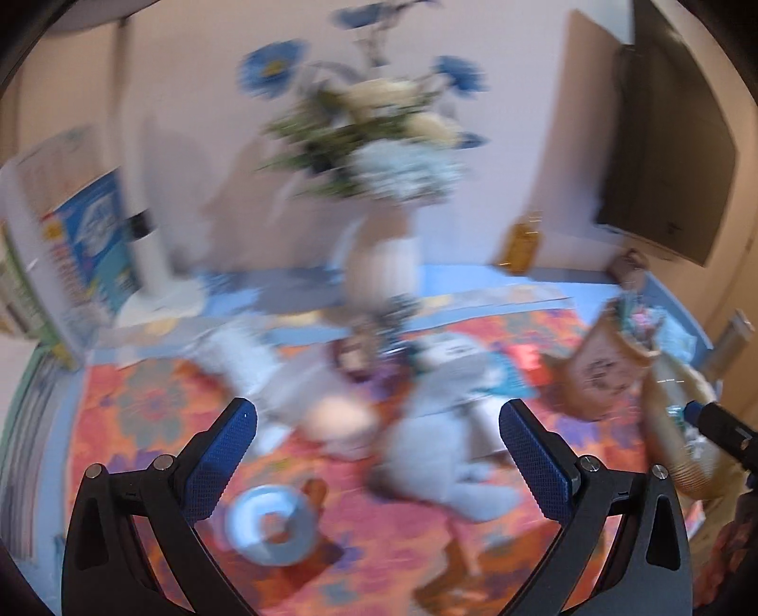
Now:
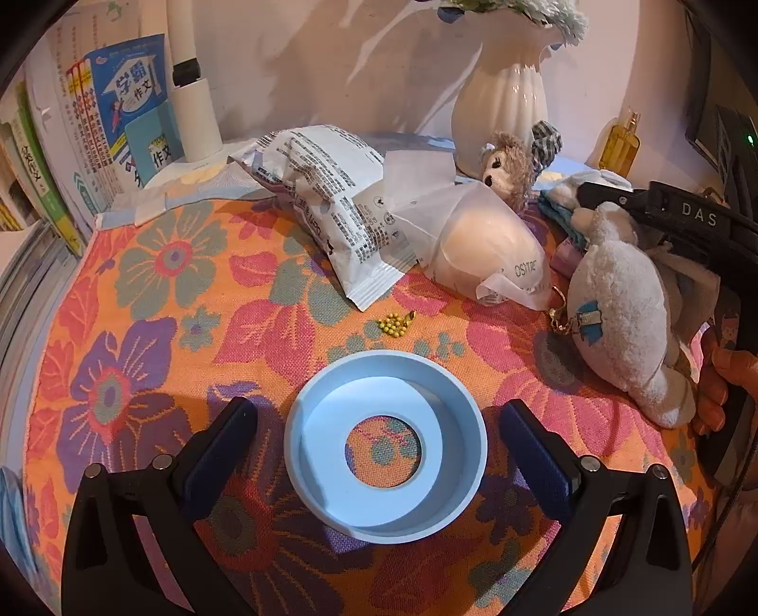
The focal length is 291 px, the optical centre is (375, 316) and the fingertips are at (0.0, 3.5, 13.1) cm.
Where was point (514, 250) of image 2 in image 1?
[344, 427]
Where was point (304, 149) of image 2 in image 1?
[228, 354]
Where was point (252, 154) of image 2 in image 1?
[194, 350]
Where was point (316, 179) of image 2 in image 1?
[235, 378]
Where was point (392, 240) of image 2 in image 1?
[279, 414]
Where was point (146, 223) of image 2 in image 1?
[127, 368]
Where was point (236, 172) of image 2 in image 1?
[188, 331]
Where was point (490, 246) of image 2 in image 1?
[327, 427]
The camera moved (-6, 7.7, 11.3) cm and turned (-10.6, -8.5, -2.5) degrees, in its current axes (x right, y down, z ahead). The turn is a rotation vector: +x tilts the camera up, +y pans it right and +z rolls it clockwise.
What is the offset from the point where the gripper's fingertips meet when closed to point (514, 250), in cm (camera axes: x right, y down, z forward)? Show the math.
In image 1: (344, 427)
Lens distortion: too large to triangulate
Estimated depth ~ 12.4 cm
Right of the camera ~ 6.6 cm
Down from the camera ~ -3.1 cm
From the fingertips = (right, down, depth) - fingertips = (6.6, -3.1, 12.4) - (0.0, 3.5, 13.1) = (6.6, -6.6, -0.7) cm
Is that point where the fingertips would close? no
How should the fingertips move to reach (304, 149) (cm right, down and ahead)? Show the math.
In image 1: (228, 354)
Lens distortion: too large to triangulate
Estimated depth ~ 13.7 cm
Right of the camera ~ -3.9 cm
Down from the camera ~ -9.2 cm
From the fingertips = (right, down, depth) - fingertips = (-3.9, -9.2, 13.7) - (0.0, 3.5, 13.1) = (-3.9, -12.7, 0.6) cm
Is that point where the fingertips would close? no
